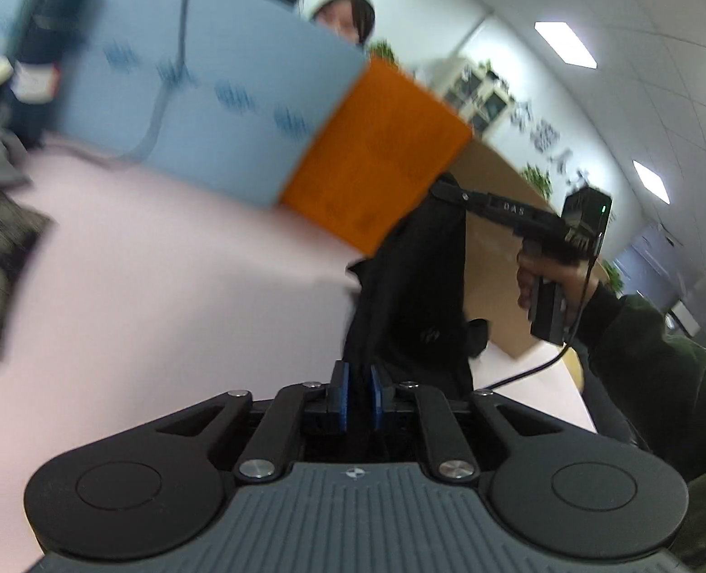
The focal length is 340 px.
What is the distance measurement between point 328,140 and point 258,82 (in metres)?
0.164

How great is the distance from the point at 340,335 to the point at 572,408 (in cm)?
66.8

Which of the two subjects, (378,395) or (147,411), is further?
(147,411)

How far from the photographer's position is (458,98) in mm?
3444

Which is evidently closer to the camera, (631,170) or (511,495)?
(511,495)

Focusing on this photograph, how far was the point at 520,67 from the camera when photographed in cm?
334.1

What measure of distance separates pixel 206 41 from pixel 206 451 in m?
0.456

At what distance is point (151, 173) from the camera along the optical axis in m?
0.400

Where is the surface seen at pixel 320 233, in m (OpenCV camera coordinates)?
(-0.053, -0.087, 0.556)

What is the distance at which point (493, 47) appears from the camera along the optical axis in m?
3.232

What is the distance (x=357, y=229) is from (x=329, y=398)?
0.513 m

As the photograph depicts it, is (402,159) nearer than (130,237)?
No

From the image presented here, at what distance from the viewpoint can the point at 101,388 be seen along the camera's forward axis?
0.193m

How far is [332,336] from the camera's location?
0.393m

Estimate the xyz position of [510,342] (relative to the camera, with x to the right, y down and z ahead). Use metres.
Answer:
(0.350, 0.123, 0.693)

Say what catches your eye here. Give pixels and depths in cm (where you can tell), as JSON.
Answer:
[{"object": "white wall", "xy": [555, 129], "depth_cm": 376.3}, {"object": "orange panel", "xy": [378, 152], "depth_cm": 52.1}, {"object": "black garment", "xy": [414, 283]}]

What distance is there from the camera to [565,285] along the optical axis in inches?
11.95

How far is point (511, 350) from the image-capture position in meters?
0.698
